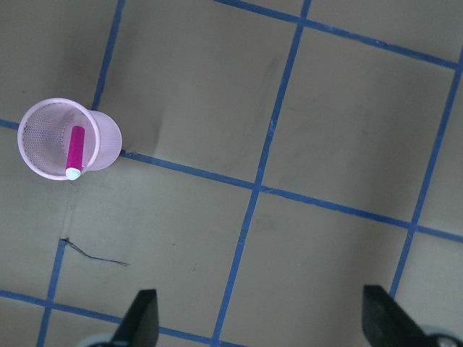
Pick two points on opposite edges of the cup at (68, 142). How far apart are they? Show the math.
Actual span ~ 11.7 cm
Endpoints: (19, 123), (113, 161)
Span in pixels = sqrt((113 - 19)**2 + (161 - 123)**2) = 101 px
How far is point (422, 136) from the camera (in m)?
0.485
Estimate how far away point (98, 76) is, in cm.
46.3
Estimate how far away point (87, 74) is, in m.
0.462
